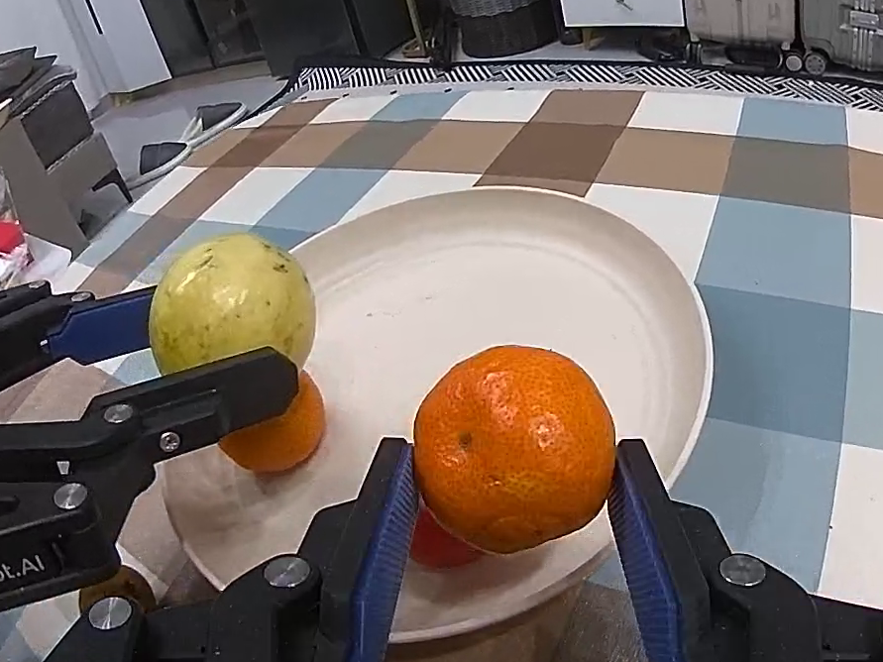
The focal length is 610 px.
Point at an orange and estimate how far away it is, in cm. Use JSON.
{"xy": [512, 438], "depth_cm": 10.9}
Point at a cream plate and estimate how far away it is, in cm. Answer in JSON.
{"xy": [424, 281], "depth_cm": 28.6}
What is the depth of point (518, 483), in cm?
10.7
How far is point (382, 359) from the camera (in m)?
0.254
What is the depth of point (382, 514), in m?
0.092
